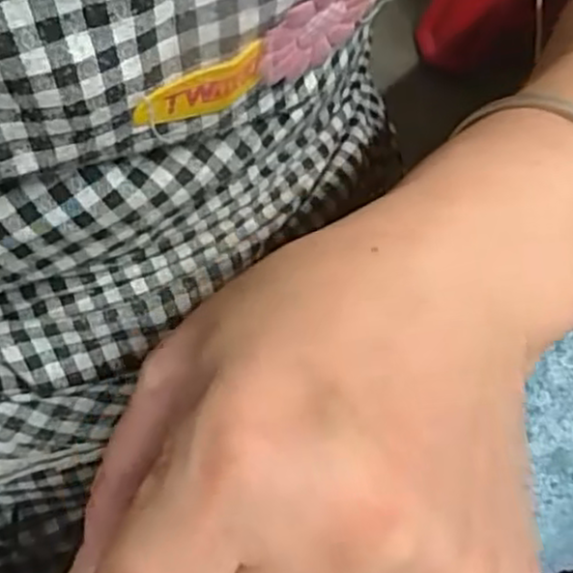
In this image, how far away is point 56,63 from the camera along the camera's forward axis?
0.146 metres

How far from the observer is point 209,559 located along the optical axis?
4.61 inches

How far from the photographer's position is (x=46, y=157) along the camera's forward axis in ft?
0.556

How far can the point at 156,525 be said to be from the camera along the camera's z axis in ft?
0.391

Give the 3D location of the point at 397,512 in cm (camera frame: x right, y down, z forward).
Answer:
(1.7, 3.6, 11.5)

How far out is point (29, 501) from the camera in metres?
0.260

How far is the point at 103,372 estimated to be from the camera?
24.2 centimetres

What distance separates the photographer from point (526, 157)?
0.585 ft

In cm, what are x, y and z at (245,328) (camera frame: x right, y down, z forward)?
(-0.8, 0.8, 13.7)

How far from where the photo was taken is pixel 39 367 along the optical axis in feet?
0.759

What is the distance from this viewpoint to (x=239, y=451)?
0.114m

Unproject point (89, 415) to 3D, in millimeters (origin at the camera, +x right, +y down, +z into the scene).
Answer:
(-68, 44, 241)
